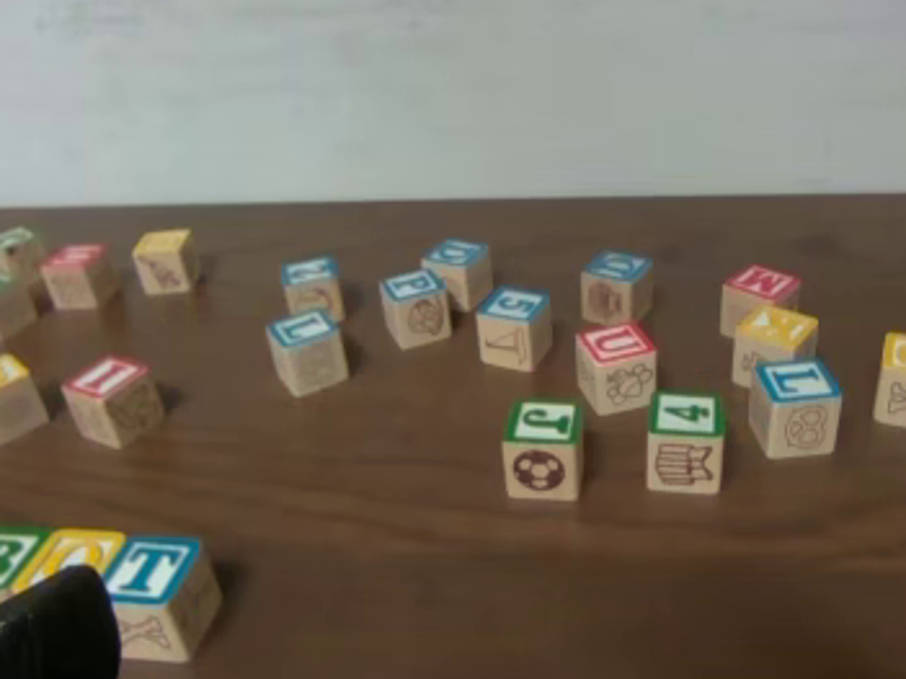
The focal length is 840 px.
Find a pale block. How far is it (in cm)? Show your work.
Position in the image: (613, 349)
Opposite edges: (609, 329), (627, 410)
Size in the image = √((627 - 609)² + (410 - 329)²) = 83 px
Physical size ≈ 3.9 cm
Depth = focal length · physical size / size in the image = 840 · 3.9 / 83 = 39.5 cm
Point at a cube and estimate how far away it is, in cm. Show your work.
Position in the image: (543, 424)
Opposite edges: (543, 401), (543, 499)
Size in the image = 499 - 401 = 98 px
Physical size ≈ 4.1 cm
Depth = focal length · physical size / size in the image = 840 · 4.1 / 98 = 35.1 cm
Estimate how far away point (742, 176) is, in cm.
60.8
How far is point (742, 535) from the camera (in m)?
0.326
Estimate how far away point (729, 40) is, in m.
0.561
